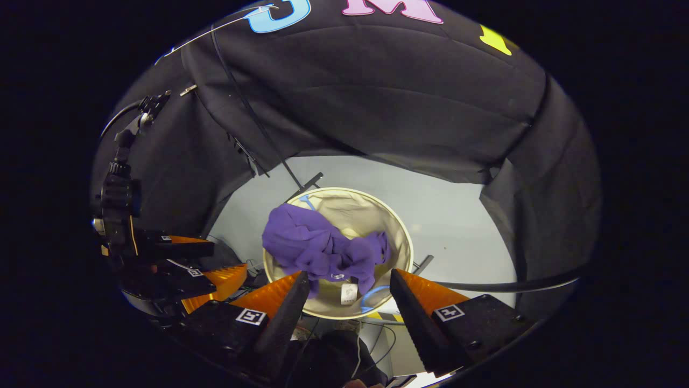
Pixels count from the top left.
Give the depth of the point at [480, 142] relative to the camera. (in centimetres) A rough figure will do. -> Around 62 centimetres.
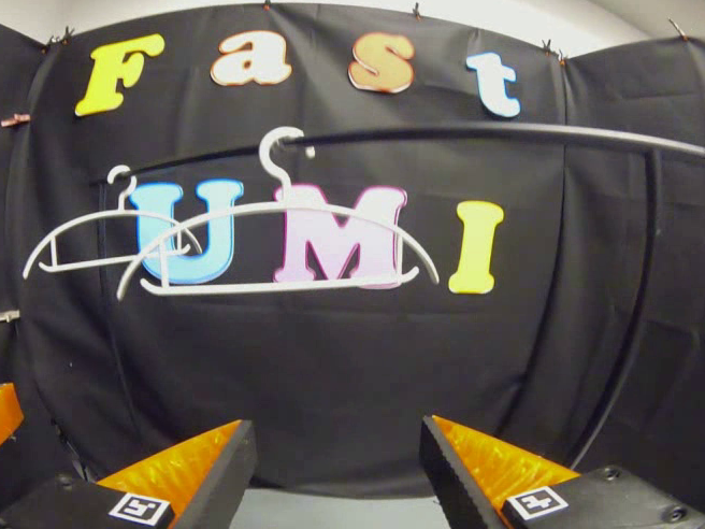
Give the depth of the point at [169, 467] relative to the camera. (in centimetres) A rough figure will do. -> Around 9 centimetres.
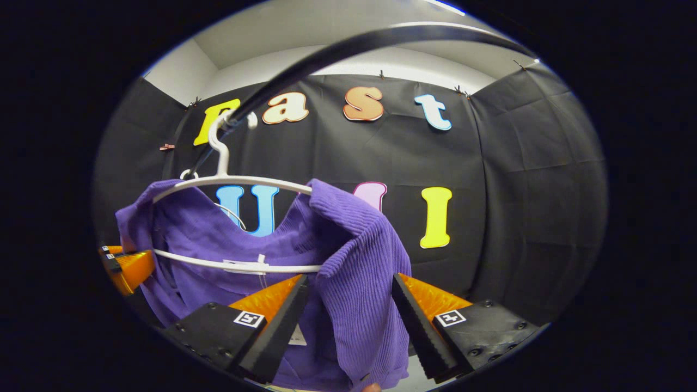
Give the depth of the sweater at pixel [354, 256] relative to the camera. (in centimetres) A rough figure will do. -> Around 13 centimetres.
